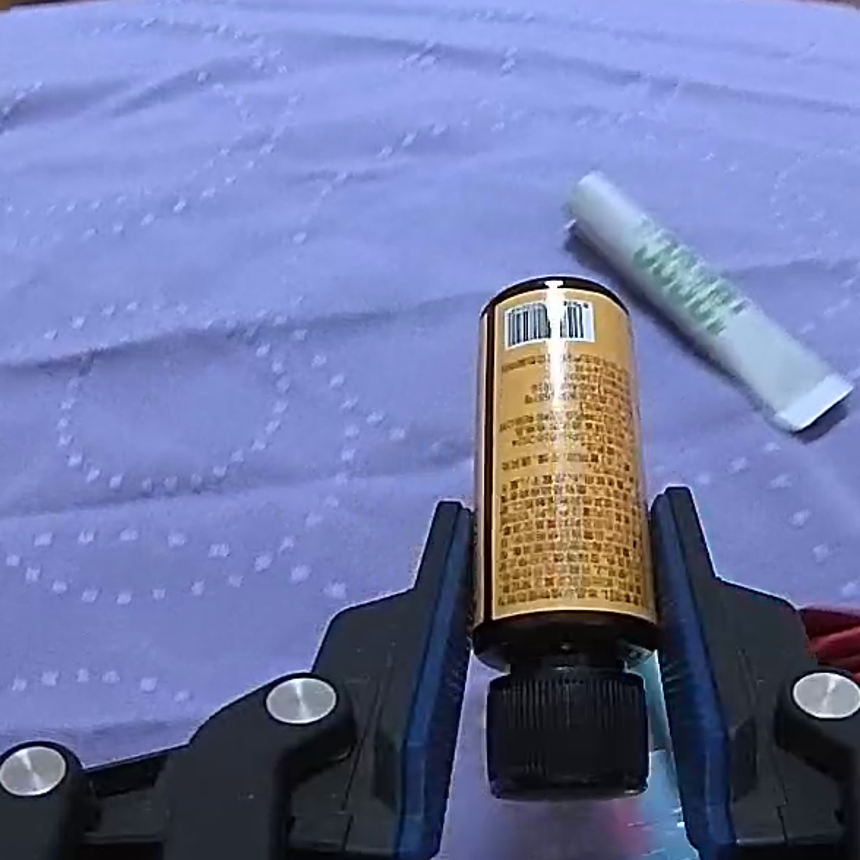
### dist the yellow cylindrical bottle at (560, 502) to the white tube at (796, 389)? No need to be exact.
about 13 cm

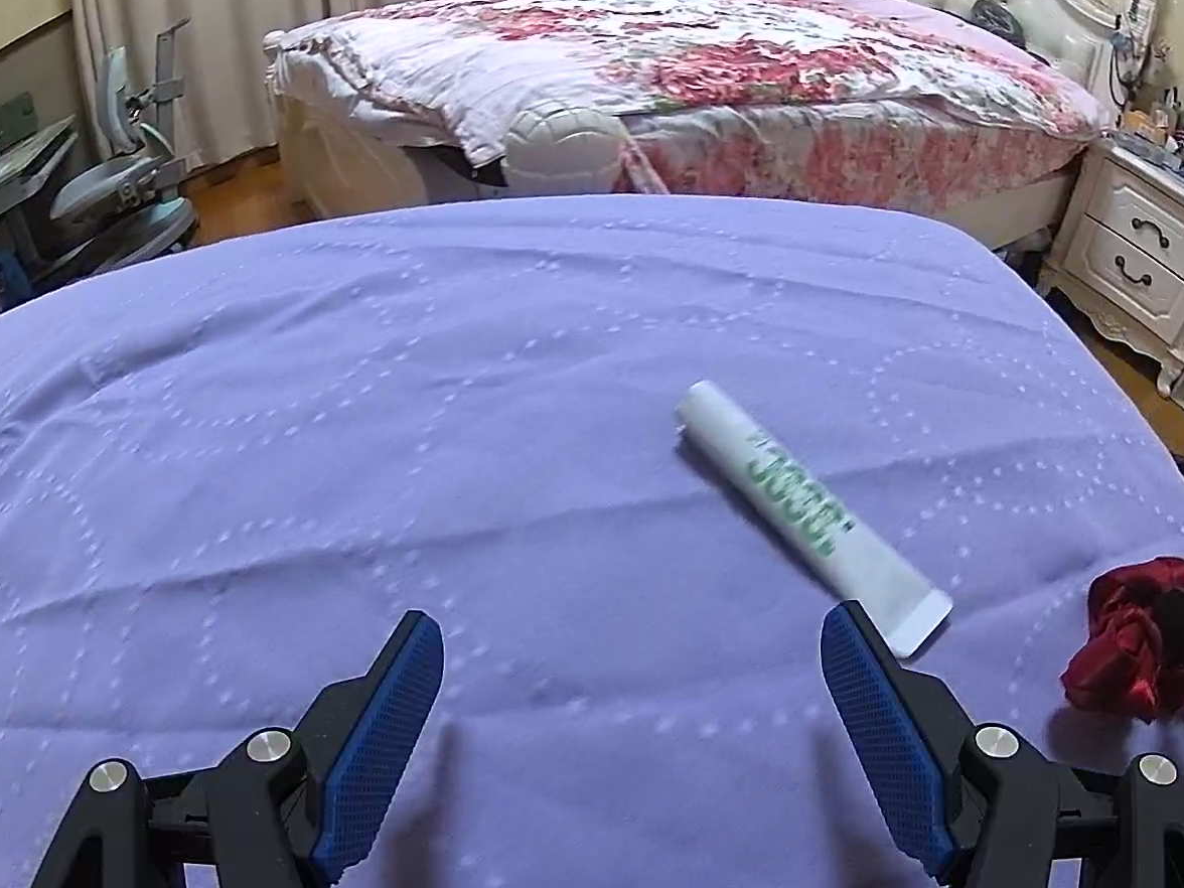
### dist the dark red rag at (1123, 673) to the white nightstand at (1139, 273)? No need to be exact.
about 176 cm

